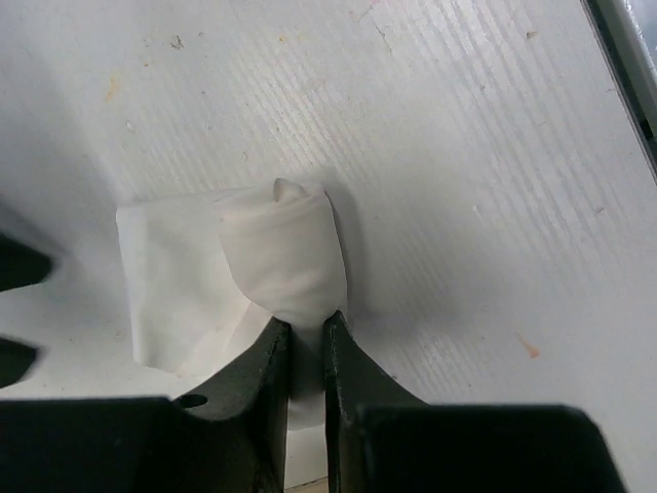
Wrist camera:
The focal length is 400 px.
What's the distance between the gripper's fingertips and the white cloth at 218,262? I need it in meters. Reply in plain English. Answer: The distance from the fingertips to the white cloth at 218,262 is 0.041 m.
